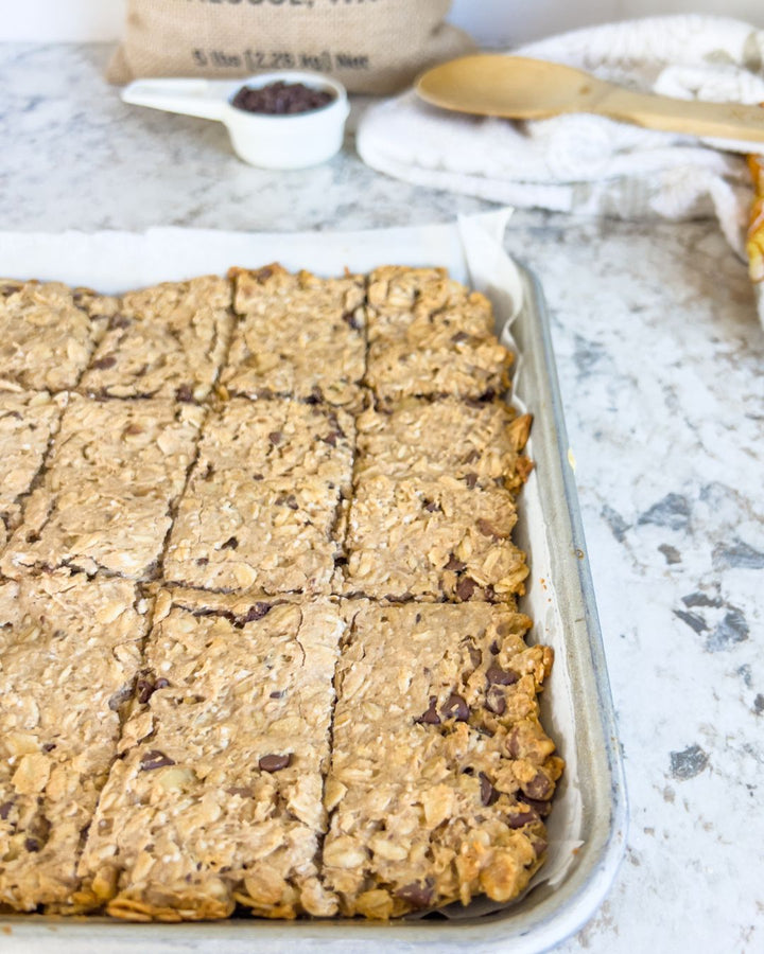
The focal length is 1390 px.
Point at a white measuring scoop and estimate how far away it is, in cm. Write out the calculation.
Location: (256, 127)
Edges: (124, 89), (343, 134)
Span in pixels = sqrt((343 - 124)^2 + (134 - 89)^2) = 224 px
Physical span ≈ 11.3 cm
Depth = focal length * physical span / span in pixels = 1390 * 11.3 / 224 = 70.1 cm
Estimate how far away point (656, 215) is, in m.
0.695
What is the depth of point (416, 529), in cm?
54.7
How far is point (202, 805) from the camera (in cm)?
48.1
